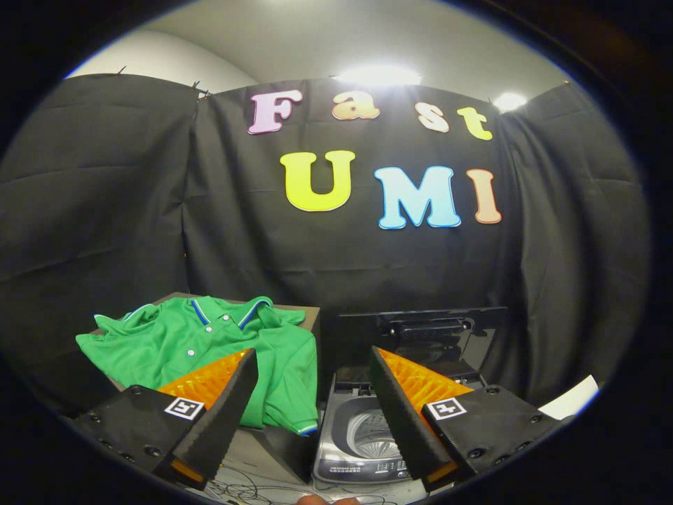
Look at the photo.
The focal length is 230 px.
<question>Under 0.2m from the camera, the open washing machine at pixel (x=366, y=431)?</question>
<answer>no</answer>
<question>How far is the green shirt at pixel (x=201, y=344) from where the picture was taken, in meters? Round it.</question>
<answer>0.23</answer>
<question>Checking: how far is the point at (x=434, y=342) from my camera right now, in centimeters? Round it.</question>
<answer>39</answer>
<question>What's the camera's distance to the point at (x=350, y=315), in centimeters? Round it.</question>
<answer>40</answer>
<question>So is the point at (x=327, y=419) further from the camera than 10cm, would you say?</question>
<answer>yes</answer>
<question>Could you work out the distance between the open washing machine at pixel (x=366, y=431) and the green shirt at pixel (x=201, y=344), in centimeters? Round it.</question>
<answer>44</answer>
